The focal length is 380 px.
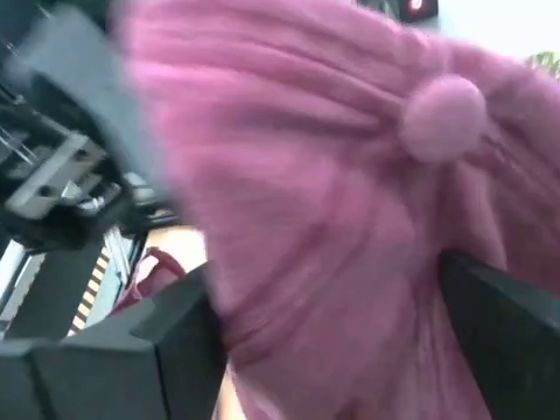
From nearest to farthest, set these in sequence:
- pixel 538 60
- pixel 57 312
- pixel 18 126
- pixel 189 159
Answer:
pixel 189 159 → pixel 18 126 → pixel 538 60 → pixel 57 312

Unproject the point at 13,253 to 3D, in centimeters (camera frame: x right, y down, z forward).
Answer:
(-173.3, 28.6, 259.3)

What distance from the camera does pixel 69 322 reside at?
2.050m

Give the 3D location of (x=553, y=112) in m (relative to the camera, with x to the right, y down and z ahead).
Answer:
(0.069, -0.025, 0.090)

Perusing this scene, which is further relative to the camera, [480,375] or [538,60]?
[538,60]

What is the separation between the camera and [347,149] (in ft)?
0.285

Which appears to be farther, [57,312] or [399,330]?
[57,312]

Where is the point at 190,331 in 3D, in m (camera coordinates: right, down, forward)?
(-0.016, 0.022, 0.070)

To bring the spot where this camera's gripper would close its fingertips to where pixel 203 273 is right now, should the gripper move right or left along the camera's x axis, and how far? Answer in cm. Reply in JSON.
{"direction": "left", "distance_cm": 3.6}

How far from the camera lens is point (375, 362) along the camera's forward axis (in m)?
0.093

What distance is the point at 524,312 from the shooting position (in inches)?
2.69

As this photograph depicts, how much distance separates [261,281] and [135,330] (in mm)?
28

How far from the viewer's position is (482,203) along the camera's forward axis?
0.095 metres

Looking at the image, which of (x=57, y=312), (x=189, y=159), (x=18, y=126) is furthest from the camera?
(x=57, y=312)

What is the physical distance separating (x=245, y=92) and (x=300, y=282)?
0.137 feet

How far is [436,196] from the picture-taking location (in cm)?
9.6

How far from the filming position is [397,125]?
88 millimetres

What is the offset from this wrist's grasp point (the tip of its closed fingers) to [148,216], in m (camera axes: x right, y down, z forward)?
(-0.265, -0.006, 0.629)

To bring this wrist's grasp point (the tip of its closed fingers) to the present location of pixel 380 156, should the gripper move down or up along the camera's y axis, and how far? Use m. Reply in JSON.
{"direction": "up", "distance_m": 0.031}

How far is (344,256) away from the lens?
87 mm

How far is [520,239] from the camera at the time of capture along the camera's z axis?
0.101 metres

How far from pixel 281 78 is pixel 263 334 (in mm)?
55

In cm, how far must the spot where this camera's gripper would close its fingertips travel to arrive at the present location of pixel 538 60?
35.0

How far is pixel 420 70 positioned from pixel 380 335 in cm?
6.5

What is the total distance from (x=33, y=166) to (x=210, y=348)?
112mm

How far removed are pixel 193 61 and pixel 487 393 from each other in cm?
9.6

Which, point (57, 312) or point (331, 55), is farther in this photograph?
point (57, 312)
